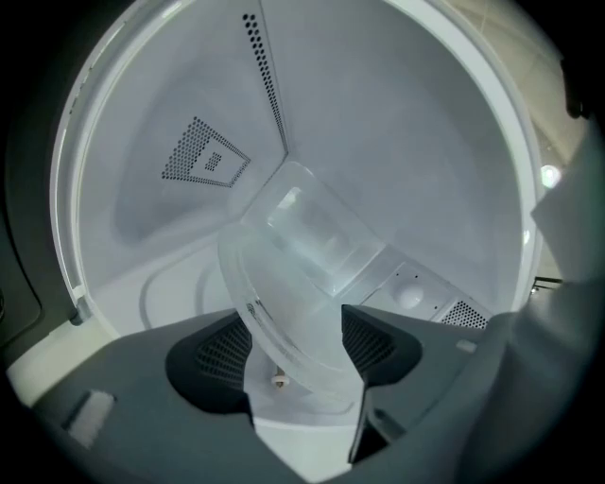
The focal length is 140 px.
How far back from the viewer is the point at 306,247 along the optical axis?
11.69 inches

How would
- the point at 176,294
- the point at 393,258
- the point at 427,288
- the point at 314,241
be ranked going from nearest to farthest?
the point at 176,294 → the point at 427,288 → the point at 393,258 → the point at 314,241

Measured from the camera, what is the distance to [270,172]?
238mm

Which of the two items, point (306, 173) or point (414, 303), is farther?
point (306, 173)

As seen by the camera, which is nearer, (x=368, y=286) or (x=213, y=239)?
(x=213, y=239)

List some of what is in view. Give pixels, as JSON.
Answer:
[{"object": "tilted plate", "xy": [302, 275]}]

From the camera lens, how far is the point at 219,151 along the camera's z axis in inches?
4.75

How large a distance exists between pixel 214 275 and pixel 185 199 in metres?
0.087

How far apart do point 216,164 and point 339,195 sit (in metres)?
0.190

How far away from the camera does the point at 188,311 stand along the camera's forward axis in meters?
0.093

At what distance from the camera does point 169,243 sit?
10.5 cm

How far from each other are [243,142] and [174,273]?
15.3 cm

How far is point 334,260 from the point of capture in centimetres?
29.8

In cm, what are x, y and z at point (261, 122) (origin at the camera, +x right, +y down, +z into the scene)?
(-3.7, -11.6, 11.4)

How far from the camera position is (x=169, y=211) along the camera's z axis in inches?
4.04

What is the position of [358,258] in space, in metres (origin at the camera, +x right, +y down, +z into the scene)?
(0.124, 0.039, 0.285)

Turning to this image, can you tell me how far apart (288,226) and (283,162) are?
12.3 centimetres

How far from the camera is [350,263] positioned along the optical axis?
0.293m
